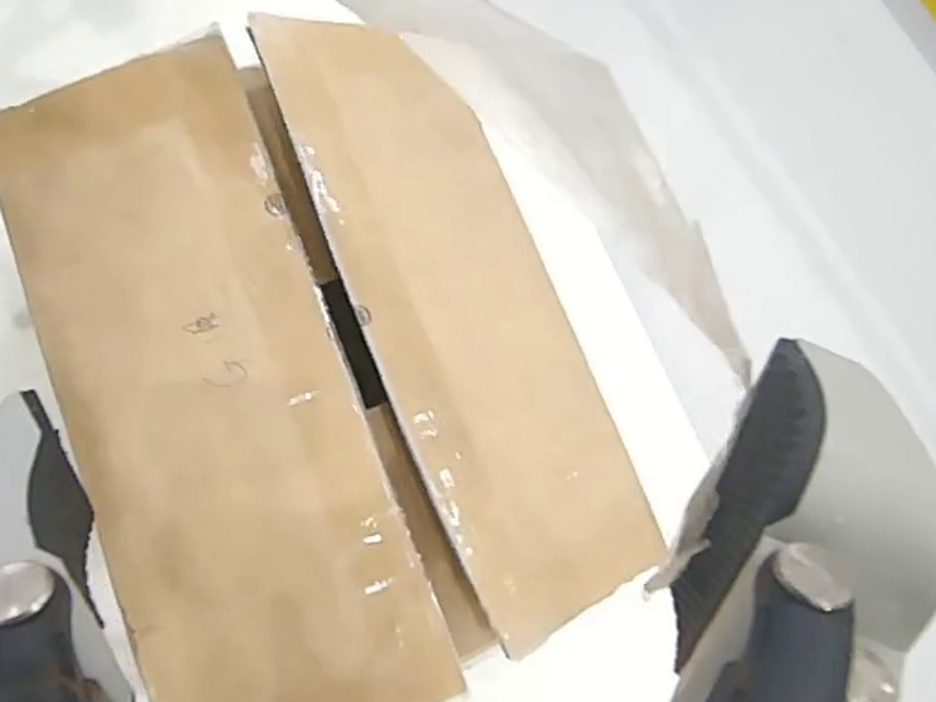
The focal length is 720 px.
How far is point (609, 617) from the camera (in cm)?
49.8
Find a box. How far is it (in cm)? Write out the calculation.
Pixel: (350, 450)
Endpoints: (187, 43), (437, 701)
Size in the image = √((437 - 187)² + (701 - 43)²) = 704 px
Actual size ≈ 30.4 cm
Depth = focal length × actual size / size in the image = 720 × 30.4 / 704 = 31.1 cm
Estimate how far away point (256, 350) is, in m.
0.309
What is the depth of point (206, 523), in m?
0.294
